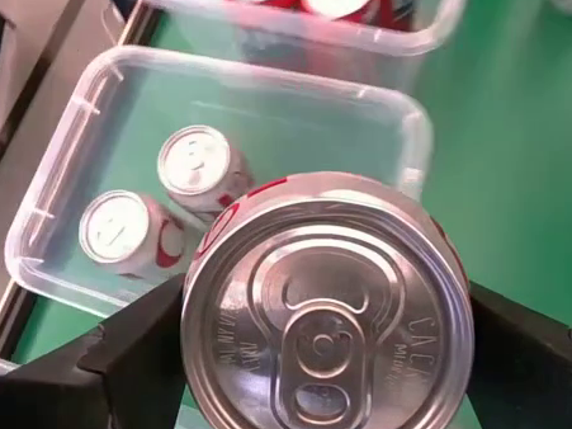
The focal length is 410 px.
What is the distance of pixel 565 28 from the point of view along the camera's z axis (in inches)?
18.02

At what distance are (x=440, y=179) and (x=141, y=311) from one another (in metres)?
0.394

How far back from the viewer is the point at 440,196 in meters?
0.417

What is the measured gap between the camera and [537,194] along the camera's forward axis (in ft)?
1.320

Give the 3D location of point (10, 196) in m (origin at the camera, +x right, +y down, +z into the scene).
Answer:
(-0.982, -0.066, 1.447)

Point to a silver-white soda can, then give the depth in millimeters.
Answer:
(325, 321), 81 millimeters

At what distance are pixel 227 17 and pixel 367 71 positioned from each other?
13.4cm

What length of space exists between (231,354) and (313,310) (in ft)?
0.064

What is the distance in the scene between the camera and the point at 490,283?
383 millimetres

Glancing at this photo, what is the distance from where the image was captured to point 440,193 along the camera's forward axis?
418 mm

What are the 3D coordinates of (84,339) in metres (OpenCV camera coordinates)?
(-0.034, 0.021, 0.069)

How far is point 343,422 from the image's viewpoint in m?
0.082

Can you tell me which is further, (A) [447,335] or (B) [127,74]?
(B) [127,74]

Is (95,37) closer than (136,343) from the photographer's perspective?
No

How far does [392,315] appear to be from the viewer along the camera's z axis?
82 millimetres

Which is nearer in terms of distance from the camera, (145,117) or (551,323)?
(551,323)

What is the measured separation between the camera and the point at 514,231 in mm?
394
